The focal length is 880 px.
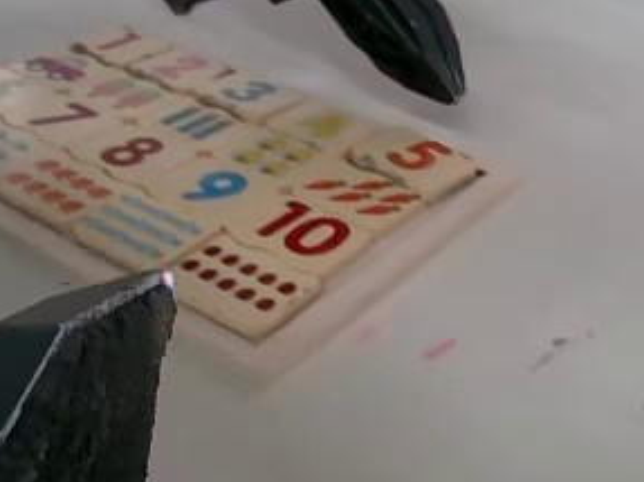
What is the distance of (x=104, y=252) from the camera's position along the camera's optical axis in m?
0.247

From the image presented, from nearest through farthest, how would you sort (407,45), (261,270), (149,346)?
(149,346) < (261,270) < (407,45)

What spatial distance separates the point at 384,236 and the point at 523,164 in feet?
0.226

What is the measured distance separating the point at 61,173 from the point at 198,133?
0.159 ft

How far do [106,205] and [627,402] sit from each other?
158mm

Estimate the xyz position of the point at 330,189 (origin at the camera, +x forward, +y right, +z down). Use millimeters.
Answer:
(276, 3, -16)

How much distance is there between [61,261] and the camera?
246mm

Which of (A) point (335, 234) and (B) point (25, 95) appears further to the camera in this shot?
(B) point (25, 95)

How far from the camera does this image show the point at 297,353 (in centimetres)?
21.7

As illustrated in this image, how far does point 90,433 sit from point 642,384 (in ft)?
0.534

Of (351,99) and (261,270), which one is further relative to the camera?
(351,99)

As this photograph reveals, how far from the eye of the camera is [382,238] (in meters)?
0.255

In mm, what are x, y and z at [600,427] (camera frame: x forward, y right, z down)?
(196, 63, 43)

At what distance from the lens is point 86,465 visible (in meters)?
0.078

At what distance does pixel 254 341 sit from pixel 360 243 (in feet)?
0.160

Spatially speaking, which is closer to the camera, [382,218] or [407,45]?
[382,218]

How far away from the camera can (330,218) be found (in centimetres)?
26.2

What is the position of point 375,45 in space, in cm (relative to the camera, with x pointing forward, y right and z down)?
(30.9, 1.9, -6.9)

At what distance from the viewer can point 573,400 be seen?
0.667 feet

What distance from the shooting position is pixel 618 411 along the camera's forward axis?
200mm

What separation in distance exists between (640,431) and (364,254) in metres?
0.091

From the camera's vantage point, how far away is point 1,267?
0.246 metres

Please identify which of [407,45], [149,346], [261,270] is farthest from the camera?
[407,45]
